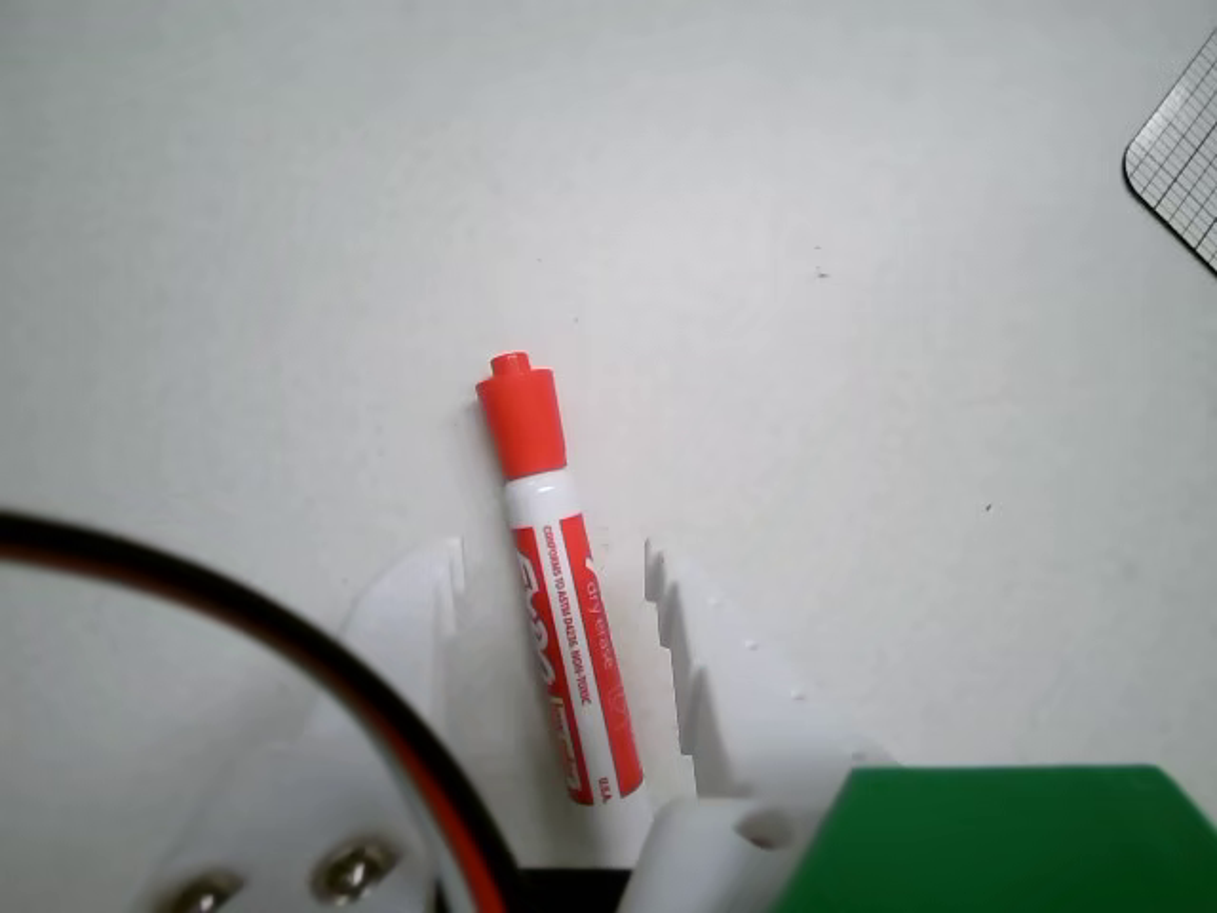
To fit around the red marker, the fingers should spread 1.8 centimeters.
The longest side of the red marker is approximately 11.3 centimeters.
